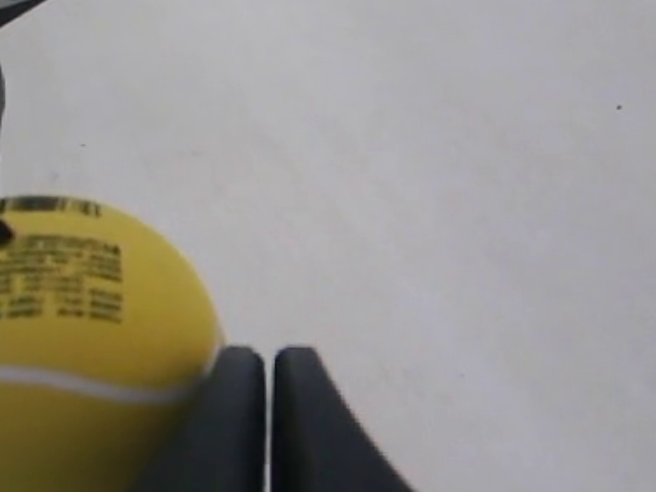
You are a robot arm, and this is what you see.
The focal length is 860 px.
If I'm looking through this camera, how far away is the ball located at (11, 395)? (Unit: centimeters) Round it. ~10 centimeters
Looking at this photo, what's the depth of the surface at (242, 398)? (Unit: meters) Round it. ~0.10 meters
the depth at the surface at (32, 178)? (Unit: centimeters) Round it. ~37 centimeters
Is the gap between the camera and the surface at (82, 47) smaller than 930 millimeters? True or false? true
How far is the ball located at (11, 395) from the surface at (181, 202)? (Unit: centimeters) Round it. ~26 centimeters
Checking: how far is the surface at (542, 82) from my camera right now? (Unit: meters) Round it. ~0.40 meters
